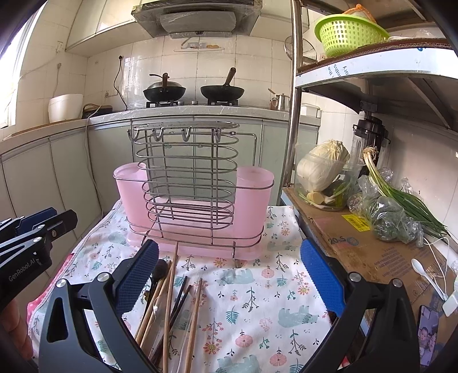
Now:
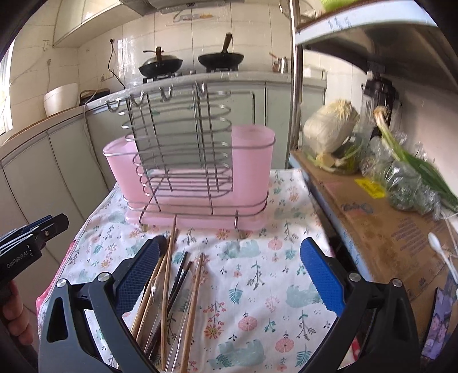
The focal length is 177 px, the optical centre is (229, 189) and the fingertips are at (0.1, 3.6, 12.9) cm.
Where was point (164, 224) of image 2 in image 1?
[165, 250]
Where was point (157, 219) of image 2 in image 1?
[159, 244]
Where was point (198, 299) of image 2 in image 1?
[198, 319]
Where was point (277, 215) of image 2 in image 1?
[269, 248]
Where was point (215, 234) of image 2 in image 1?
[213, 262]
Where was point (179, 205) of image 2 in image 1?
[181, 233]
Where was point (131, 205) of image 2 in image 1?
[134, 228]
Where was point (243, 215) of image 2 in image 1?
[240, 247]
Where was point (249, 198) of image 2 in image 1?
[247, 231]
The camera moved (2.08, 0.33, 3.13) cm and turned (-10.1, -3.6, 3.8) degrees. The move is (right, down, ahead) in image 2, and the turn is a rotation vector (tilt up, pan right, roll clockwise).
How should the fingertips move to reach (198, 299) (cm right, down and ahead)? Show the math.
Match in image 1: (198, 319)
Lens distortion: too large to triangulate
Depth ≈ 20.1 cm
Right of the camera ≈ -4.2 cm
Down from the camera ≈ 14.7 cm
Offset = (right, down, depth) − fingertips = (-4.2, 14.7, 20.1) − (0.1, 3.6, 12.9) = (-4.3, 11.1, 7.2) cm
Between the fingers? no
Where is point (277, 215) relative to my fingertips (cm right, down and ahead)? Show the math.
Match in image 1: (269, 248)
Lens distortion: small
Without the rotation = (269, 248) rotated by (10.1, 3.6, -3.8) degrees = (282, 213)
Parallax in x = 282 − 277 = 5 px, too small to triangulate
Depth ≈ 31.8 cm
Right of the camera ≈ 8.8 cm
Down from the camera ≈ 4.9 cm
Offset = (right, down, depth) − fingertips = (8.8, 4.9, 31.8) − (0.1, 3.6, 12.9) = (8.7, 1.3, 18.9) cm
Between the fingers? no
